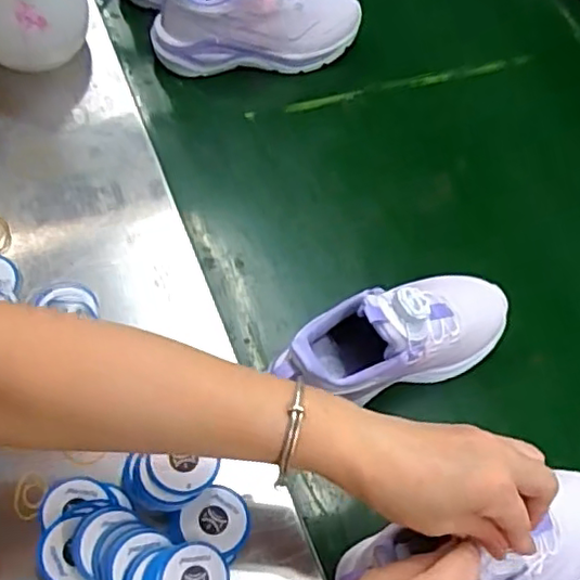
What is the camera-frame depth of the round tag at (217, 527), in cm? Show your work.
Edges: (180, 510), (247, 537)
Physical size parallel to the image plane ≈ 5.0 cm
Size in the image = √((247 - 180)² + (537 - 510)²) = 72 px
Focal length ≈ 670 px
Distance from the camera = focal length × physical size / size in the image = 670 × 5.0 / 72 = 46.5 cm
